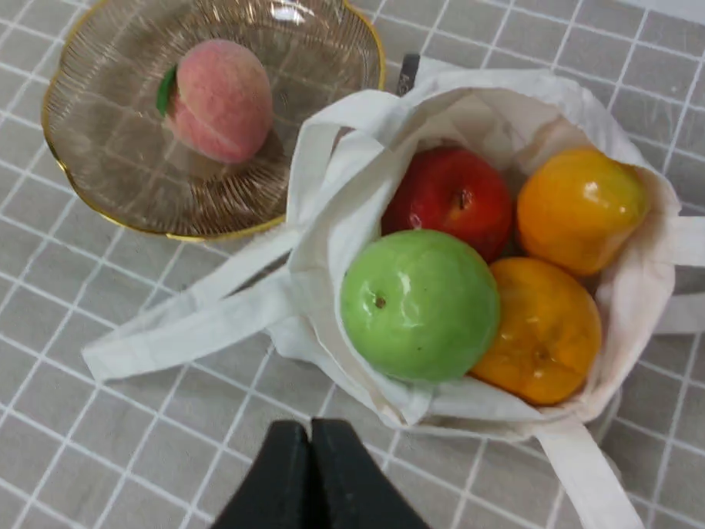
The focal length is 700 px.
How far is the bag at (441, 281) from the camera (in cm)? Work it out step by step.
Physical size ≈ 20.4 cm
Endpoints: (392, 426), (514, 70)
Size in the image = sqrt((514 - 392)^2 + (426 - 70)^2) = 376 px
Distance = focal length * physical size / size in the image = 700 * 20.4 / 376 = 38.0 cm
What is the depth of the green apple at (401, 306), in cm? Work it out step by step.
Physical size ≈ 7.9 cm
Endpoints: (340, 306), (499, 306)
Size in the image = 499 - 340 = 159 px
Distance = focal length * physical size / size in the image = 700 * 7.9 / 159 = 34.8 cm
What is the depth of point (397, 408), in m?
0.408
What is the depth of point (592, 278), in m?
0.405
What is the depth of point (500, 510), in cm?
41.1
